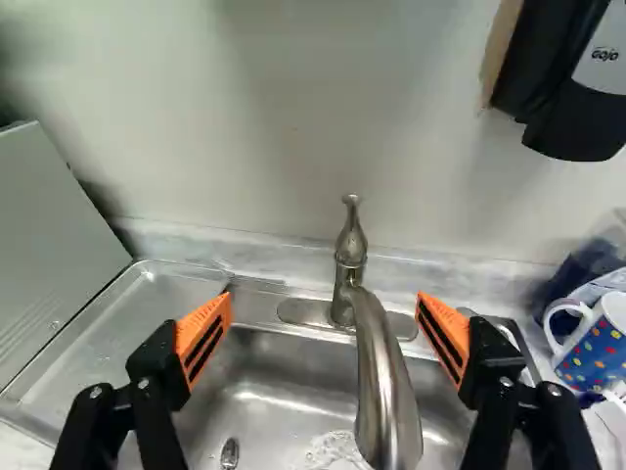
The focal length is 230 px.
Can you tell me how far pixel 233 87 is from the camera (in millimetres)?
317

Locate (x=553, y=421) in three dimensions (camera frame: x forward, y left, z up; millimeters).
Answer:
(87, -90, -68)

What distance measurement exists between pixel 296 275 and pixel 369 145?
29.5 centimetres

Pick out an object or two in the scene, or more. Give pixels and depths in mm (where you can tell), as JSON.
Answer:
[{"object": "tap", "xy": [383, 376], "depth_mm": 180}, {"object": "spotted mug", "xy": [596, 347]}]

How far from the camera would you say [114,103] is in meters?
0.359

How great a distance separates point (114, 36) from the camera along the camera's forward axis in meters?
0.298

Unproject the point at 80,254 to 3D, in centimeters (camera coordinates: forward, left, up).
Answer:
(41.4, 43.6, -1.4)

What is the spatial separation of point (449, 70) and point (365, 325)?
0.299 meters

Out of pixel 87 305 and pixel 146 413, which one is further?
pixel 87 305

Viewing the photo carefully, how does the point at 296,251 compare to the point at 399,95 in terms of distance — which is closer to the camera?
the point at 399,95

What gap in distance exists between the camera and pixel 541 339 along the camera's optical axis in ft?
1.295

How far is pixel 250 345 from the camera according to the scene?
17.98 inches

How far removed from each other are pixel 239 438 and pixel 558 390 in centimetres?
56.4

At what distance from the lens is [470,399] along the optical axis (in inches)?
4.55

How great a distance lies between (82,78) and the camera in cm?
34.1

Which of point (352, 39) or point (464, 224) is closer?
point (352, 39)

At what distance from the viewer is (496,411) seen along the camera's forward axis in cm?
9.2

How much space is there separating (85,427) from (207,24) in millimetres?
389
